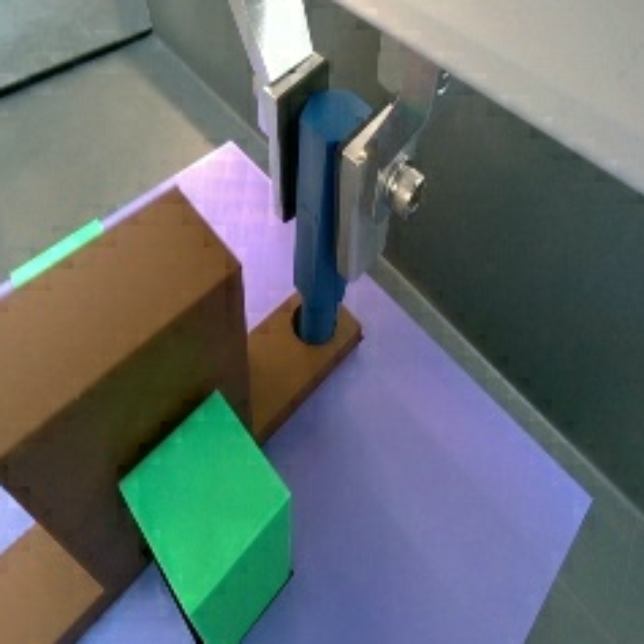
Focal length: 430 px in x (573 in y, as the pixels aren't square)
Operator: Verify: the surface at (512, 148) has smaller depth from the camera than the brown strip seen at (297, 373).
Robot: No.
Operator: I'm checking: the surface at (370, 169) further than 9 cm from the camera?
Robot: Yes.
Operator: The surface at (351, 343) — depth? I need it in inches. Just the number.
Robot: 7.4
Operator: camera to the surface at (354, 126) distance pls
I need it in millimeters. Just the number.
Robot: 128
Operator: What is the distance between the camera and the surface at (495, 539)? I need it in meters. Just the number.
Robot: 0.157
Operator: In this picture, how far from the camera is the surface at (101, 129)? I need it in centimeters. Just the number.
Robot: 34.3
